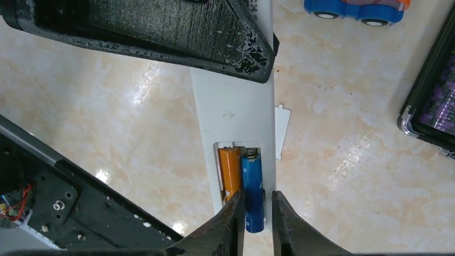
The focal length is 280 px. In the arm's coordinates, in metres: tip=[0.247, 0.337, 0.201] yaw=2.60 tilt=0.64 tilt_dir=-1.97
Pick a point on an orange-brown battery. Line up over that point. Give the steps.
Orange-brown battery: at (229, 154)
Where the gripper would land: (258, 195)
Error right in the image: about -0.013 m
Error up in the image: about 0.024 m
Image right, in the arm's axes = (cos(yaw), sin(yaw)) = (cos(2.60), sin(2.60)) = (-0.857, 0.516)
Image up, in the arm's axes = (-sin(yaw), cos(yaw)) = (-0.516, -0.857)
Move = error right * image right + error up * image up = -0.013 * (-0.857, 0.516) + 0.024 * (-0.516, -0.857) = (-0.001, -0.027) m
New position = tip + move = (0.247, 0.337) + (-0.001, -0.027) = (0.246, 0.310) m
Length of the move = sqrt((-0.001)^2 + (-0.027)^2) = 0.027 m
Lined up before the move (within 0.02 m)? 0.027 >= 0.02, so no
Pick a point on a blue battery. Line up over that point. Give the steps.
Blue battery: at (251, 164)
Where the gripper would land: (258, 195)
Error right in the image: about -0.003 m
Error up in the image: about 0.018 m
Image right, in the arm's axes = (cos(yaw), sin(yaw)) = (cos(2.60), sin(2.60)) = (-0.857, 0.516)
Image up, in the arm's axes = (-sin(yaw), cos(yaw)) = (-0.516, -0.857)
Move = error right * image right + error up * image up = -0.003 * (-0.857, 0.516) + 0.018 * (-0.516, -0.857) = (-0.007, -0.017) m
New position = tip + move = (0.247, 0.337) + (-0.007, -0.017) = (0.240, 0.320) m
Length of the move = sqrt((-0.007)^2 + (-0.017)^2) = 0.018 m
Lined up before the move (within 0.02 m)? 0.018 < 0.02, so yes
